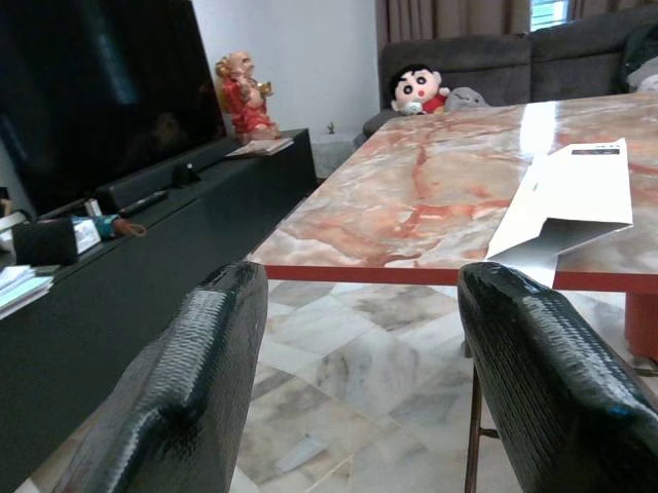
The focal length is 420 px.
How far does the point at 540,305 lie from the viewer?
6.9 cm

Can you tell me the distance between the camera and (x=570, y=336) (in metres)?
0.061

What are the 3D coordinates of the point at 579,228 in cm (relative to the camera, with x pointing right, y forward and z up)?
(20.7, 34.5, 1.0)

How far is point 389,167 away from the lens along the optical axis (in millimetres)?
700

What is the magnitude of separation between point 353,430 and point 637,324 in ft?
2.427

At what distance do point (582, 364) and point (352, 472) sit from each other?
1067mm

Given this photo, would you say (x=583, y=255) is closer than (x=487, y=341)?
No

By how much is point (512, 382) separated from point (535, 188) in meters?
0.453

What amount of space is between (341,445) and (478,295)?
1.094m

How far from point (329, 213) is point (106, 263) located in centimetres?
72.0

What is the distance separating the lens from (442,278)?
37.3 centimetres

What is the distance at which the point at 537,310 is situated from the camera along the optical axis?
68mm

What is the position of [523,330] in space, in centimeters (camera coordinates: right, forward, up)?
(3.1, 6.7, -1.5)

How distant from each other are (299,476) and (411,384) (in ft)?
1.331

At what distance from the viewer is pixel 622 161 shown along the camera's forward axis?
454mm

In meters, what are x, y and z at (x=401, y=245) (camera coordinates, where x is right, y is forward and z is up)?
(0.072, 0.427, -0.005)

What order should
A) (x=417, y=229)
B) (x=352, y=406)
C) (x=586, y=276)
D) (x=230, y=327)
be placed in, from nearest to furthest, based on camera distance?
1. (x=230, y=327)
2. (x=586, y=276)
3. (x=417, y=229)
4. (x=352, y=406)

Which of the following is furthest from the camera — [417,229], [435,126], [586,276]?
[435,126]

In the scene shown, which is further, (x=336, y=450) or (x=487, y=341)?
(x=336, y=450)

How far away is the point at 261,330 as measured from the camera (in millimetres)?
97

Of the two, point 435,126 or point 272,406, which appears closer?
point 435,126

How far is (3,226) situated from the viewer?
1.108 meters

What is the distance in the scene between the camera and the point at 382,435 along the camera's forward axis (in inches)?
41.82
